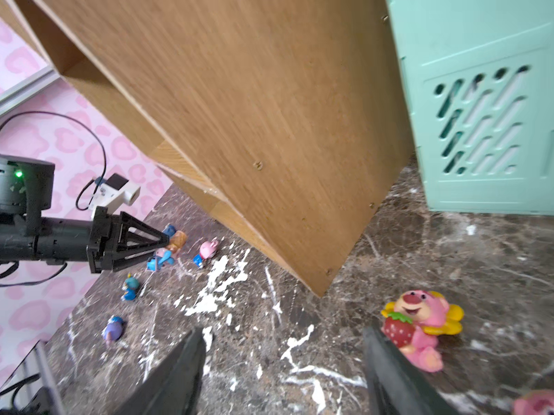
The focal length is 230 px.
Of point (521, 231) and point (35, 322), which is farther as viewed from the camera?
point (35, 322)

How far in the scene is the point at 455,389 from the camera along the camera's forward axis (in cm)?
16.8

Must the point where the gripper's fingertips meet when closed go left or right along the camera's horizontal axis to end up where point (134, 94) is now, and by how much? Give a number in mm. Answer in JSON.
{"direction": "left", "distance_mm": 77}

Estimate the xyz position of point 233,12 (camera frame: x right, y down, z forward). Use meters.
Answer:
(-0.027, -0.111, 0.143)

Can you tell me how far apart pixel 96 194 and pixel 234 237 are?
22.6 cm

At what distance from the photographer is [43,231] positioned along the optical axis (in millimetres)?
315

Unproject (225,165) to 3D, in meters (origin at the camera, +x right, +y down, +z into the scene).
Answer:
(-0.036, -0.027, 0.162)

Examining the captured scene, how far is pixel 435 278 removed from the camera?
0.218 meters

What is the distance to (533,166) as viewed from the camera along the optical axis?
0.174 m

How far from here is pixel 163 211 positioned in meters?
0.702

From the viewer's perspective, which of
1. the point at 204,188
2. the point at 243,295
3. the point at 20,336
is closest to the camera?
the point at 204,188

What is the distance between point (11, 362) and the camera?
575 millimetres

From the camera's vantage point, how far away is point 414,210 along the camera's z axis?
271mm

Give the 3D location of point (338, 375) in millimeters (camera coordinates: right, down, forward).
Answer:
(57, 146, 213)

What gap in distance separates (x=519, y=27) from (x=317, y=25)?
0.124 metres

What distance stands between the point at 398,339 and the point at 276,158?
156mm

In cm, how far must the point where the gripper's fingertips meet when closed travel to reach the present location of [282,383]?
18.2

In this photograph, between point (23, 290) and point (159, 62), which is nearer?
point (159, 62)

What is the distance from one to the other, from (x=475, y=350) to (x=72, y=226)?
1.554ft

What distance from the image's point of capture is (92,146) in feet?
2.287

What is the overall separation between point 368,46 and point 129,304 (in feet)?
1.893

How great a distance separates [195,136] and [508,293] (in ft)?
0.867

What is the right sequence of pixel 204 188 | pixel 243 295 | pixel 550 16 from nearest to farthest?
pixel 550 16, pixel 204 188, pixel 243 295

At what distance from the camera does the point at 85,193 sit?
26.94 inches

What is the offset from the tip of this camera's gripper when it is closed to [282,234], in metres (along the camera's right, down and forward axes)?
(0.002, -0.028, 0.113)

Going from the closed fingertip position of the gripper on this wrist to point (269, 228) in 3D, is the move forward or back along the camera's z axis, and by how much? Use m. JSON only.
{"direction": "forward", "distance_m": 0.103}

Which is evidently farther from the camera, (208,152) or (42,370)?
(42,370)
